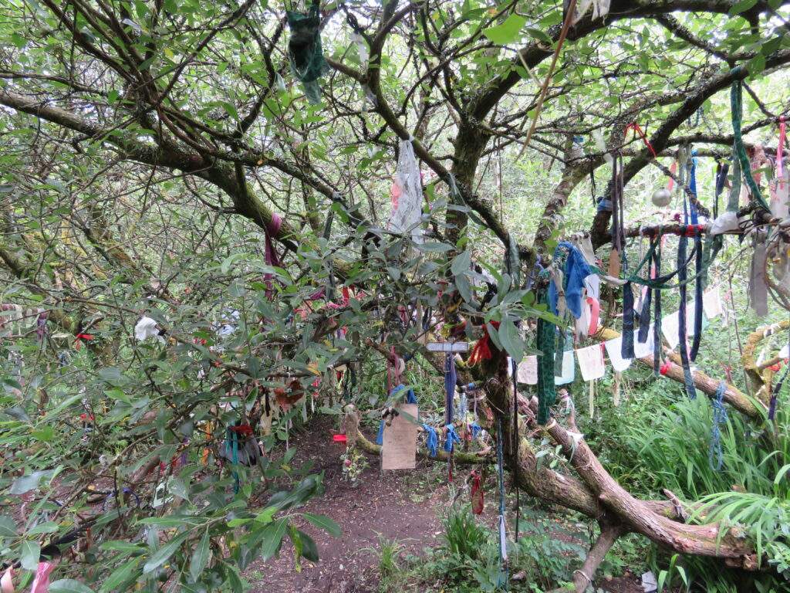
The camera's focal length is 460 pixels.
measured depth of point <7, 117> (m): 2.54
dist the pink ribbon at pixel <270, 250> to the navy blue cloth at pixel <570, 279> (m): 1.28
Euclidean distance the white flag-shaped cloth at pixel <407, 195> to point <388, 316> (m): 0.45
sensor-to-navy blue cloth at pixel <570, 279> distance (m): 1.72
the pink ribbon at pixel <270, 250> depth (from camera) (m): 2.08
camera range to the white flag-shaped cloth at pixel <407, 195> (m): 1.67
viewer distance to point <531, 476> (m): 2.73
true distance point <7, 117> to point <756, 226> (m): 3.66
